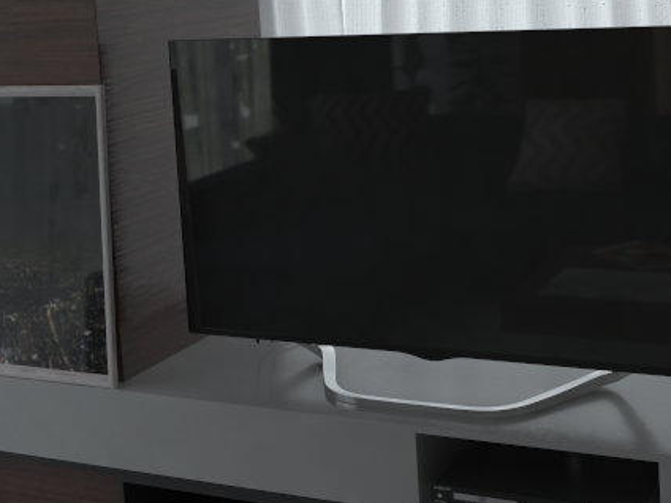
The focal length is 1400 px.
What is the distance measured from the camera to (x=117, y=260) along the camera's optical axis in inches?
128

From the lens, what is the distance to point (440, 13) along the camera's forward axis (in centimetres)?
440

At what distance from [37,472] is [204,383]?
0.53 metres

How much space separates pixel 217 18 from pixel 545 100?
3.54 feet

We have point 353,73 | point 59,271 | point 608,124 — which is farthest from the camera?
point 59,271

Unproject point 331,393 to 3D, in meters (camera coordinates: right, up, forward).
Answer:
(-0.01, -0.31, 3.13)

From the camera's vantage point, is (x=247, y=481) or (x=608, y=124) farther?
(x=247, y=481)

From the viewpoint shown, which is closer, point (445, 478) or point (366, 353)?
point (445, 478)

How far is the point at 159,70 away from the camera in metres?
3.37

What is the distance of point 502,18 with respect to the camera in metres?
4.27

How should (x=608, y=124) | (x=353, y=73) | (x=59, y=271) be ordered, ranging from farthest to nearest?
(x=59, y=271)
(x=353, y=73)
(x=608, y=124)

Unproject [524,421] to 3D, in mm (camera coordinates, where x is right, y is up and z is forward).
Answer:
(379, -338, 2936)

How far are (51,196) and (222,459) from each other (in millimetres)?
719

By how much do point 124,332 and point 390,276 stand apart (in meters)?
0.65

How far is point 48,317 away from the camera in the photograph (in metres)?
3.31

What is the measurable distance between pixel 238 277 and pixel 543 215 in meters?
0.75

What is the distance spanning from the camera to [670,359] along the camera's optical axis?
9.51ft

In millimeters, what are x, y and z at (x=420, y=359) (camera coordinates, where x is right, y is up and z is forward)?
(196, -250, 3372)

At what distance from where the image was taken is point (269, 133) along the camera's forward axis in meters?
3.16

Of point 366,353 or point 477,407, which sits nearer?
point 477,407

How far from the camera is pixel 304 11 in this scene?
15.0 feet

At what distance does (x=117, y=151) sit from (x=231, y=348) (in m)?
0.61

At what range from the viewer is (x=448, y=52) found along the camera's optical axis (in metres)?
2.94
